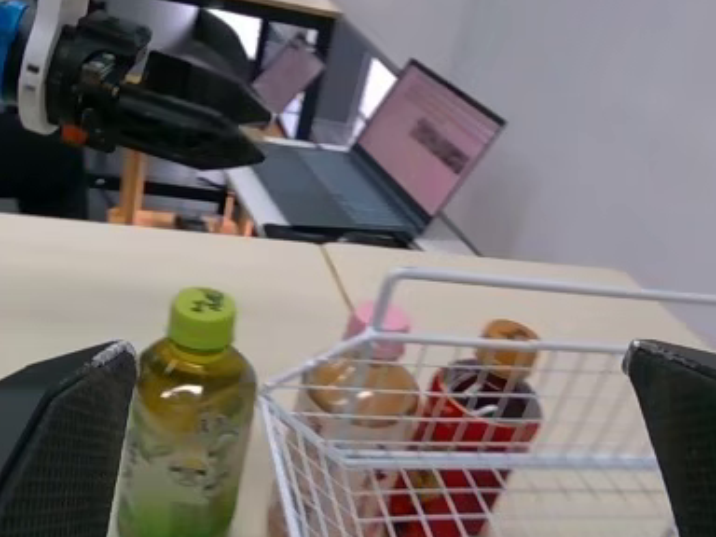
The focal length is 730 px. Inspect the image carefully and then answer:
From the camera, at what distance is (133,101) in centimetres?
33.6

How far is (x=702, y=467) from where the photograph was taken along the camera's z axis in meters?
0.085

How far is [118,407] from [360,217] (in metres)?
1.033

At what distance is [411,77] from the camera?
50.67 inches

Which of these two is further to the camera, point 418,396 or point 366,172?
point 366,172

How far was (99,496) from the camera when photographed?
0.083m

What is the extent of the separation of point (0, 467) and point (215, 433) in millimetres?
277

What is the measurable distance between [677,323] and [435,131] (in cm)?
55.5

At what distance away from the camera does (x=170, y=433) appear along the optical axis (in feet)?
1.064

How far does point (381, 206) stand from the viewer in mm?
1170

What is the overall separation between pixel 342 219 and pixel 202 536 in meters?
0.768

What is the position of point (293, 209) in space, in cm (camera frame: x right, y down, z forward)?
(-9.7, -8.6, 109.0)

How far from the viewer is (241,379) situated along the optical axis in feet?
1.104

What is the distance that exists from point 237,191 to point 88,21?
0.783 metres

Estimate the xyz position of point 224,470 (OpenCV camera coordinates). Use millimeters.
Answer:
(-64, 98, 346)

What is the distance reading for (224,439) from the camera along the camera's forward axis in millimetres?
335

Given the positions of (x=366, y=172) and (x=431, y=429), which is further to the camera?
(x=366, y=172)

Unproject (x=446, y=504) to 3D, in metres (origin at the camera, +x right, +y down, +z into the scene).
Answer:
(0.046, 0.124, 0.381)

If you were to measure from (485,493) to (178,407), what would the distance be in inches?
6.58

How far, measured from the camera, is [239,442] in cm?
34.8
